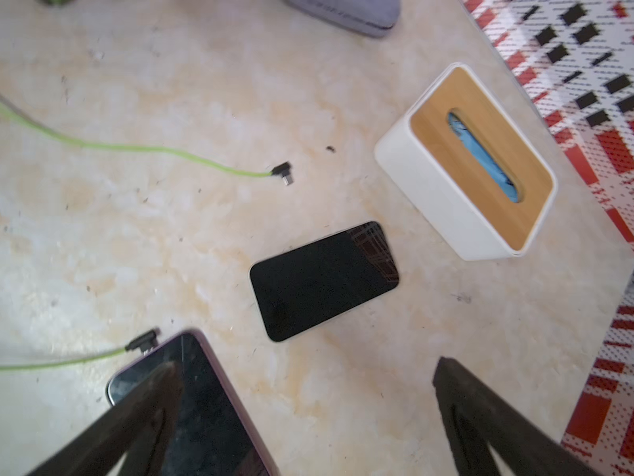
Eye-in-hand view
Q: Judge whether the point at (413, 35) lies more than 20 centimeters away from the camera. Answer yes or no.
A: Yes.
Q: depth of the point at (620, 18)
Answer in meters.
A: It's about 0.354 meters away.
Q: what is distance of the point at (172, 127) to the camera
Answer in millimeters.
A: Roughly 245 millimeters from the viewpoint.
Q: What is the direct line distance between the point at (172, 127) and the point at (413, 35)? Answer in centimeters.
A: About 34.0 centimeters apart.
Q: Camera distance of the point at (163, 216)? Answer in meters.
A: I'd say 0.231 meters.
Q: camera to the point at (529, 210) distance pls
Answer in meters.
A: Close to 0.300 meters.
